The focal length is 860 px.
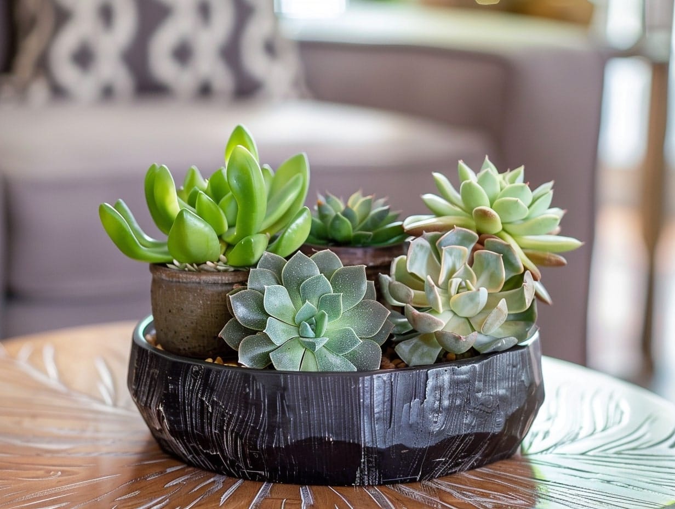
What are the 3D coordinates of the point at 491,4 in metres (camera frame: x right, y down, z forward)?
(0.49, -0.79, 2.73)

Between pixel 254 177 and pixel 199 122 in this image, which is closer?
pixel 254 177

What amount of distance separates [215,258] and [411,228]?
13cm

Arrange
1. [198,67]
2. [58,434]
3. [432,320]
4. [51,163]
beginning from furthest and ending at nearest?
[198,67] > [51,163] > [58,434] > [432,320]

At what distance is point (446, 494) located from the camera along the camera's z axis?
20.1 inches

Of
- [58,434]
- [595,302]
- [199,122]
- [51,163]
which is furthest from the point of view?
[595,302]

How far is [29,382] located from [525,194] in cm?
43

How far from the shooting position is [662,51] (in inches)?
74.2

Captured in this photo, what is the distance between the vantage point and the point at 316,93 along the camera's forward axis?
1910 millimetres

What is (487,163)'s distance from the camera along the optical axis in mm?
575

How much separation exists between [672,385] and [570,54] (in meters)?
0.78

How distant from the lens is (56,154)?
3.98 feet

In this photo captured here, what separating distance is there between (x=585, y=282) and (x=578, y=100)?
13.0 inches

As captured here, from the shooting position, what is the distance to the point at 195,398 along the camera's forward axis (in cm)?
52

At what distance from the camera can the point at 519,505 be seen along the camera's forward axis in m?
0.50

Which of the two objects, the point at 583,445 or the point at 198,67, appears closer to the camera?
the point at 583,445

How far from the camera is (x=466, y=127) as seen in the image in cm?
156

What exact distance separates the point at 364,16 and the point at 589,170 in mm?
828

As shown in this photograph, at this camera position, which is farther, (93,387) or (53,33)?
(53,33)

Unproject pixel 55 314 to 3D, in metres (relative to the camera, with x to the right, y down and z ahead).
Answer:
(-0.41, 0.09, 1.25)

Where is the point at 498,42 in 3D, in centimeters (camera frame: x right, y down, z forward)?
(29, -38, 156)

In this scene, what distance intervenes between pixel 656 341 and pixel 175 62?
49.9 inches

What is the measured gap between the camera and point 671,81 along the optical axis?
6.32 feet
